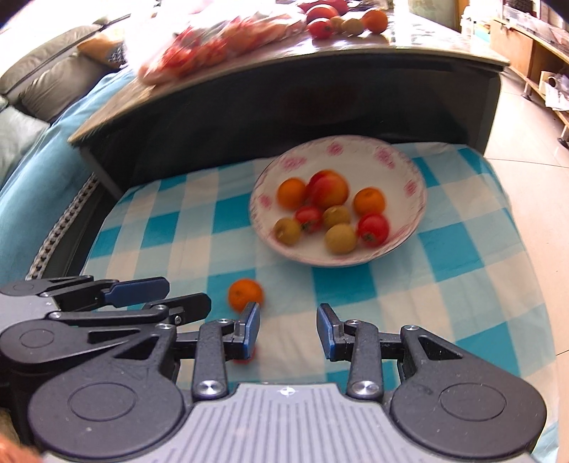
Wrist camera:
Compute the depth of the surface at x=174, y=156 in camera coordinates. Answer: 14.3 in.
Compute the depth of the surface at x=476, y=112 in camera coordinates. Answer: 9.7 in.
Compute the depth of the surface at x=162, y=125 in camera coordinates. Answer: 12.2 in.
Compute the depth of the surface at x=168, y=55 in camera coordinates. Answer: 9.1 in.
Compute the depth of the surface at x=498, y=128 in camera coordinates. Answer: 27.1 in.
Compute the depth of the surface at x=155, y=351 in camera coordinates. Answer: 2.7 in.
